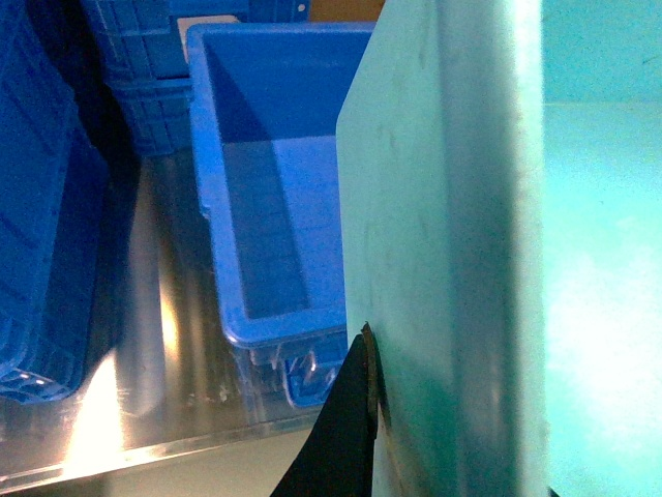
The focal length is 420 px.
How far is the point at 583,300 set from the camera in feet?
0.558

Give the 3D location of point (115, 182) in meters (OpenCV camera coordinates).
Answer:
(-0.389, -0.128, 0.725)

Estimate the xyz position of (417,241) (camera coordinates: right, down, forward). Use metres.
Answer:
(0.012, -0.002, 0.067)

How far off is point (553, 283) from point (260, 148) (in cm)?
48.6

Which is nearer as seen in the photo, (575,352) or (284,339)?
(575,352)

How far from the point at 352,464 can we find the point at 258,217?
49.4 cm

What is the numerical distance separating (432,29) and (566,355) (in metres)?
0.146

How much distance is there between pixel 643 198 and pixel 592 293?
0.157ft

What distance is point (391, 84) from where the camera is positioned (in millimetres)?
76

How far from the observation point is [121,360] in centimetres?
61.5

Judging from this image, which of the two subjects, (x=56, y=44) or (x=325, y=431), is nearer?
(x=325, y=431)

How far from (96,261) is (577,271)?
689 mm

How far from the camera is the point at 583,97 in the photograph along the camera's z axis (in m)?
0.172

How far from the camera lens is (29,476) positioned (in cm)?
53.8

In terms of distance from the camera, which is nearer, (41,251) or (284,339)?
(284,339)

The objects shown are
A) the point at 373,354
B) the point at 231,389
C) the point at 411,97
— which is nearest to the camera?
the point at 411,97

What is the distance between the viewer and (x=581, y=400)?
16.1 cm

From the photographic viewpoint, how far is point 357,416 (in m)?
0.070

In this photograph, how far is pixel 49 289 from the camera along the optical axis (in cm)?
51.0

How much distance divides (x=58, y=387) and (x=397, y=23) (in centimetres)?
63.6

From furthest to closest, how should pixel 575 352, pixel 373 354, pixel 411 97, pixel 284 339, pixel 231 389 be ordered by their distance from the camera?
pixel 231 389, pixel 284 339, pixel 575 352, pixel 373 354, pixel 411 97

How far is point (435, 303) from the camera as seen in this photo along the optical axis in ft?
0.208

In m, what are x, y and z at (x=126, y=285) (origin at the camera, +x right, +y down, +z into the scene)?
(-0.336, 0.045, 0.660)
